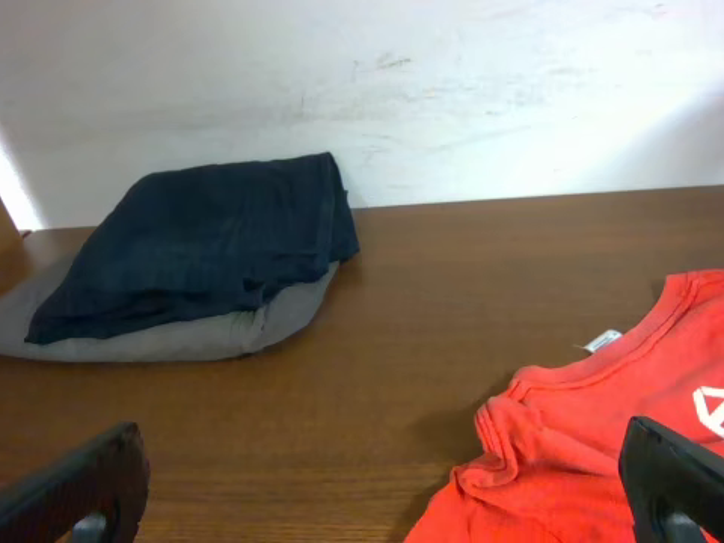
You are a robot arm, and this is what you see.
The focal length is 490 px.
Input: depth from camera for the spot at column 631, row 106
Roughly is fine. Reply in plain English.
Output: It's about 54 centimeters away.
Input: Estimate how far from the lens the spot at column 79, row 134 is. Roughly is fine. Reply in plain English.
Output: Depth: 64 centimeters.
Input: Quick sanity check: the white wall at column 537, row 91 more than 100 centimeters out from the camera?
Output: No
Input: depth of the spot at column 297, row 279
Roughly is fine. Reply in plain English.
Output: Depth: 43 centimeters.
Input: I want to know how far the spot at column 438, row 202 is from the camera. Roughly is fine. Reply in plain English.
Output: 62 centimeters, roughly.
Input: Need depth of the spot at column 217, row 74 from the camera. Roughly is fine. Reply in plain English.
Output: Approximately 58 centimeters.
